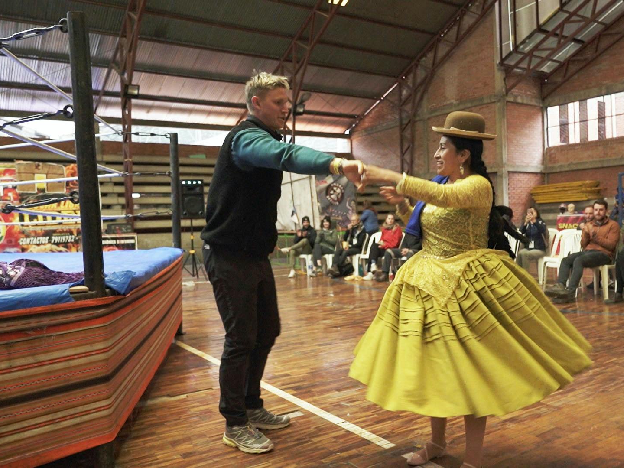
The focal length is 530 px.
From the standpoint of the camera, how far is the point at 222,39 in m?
13.2

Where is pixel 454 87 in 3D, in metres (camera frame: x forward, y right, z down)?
(15.14, 4.16, -4.25)

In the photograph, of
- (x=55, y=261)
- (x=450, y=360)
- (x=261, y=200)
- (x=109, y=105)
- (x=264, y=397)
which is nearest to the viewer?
(x=450, y=360)

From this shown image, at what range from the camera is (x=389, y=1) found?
13.4 m

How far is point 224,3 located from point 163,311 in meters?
10.7

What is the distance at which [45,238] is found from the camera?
1248 centimetres

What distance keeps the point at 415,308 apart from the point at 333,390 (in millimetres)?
1353

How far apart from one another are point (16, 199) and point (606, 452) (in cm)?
1327

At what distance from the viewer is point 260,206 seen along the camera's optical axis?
87.5 inches

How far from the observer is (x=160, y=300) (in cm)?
328

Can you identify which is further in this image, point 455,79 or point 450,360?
point 455,79

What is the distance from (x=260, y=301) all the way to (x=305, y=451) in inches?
25.9

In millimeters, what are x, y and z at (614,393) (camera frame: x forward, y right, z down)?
(2710, 1602, 844)

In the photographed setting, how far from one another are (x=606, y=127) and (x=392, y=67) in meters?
6.30

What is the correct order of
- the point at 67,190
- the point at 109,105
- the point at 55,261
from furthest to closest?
the point at 109,105
the point at 67,190
the point at 55,261

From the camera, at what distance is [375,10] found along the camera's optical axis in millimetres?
13567

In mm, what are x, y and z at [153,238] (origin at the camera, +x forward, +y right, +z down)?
(14005, -4114, 129)

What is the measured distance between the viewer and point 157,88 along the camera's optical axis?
1425cm

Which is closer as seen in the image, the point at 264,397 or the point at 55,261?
the point at 264,397

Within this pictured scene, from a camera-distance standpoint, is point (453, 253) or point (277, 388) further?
point (277, 388)

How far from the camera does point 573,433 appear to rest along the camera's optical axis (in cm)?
222

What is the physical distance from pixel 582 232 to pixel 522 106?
9177 millimetres

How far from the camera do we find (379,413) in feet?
8.42
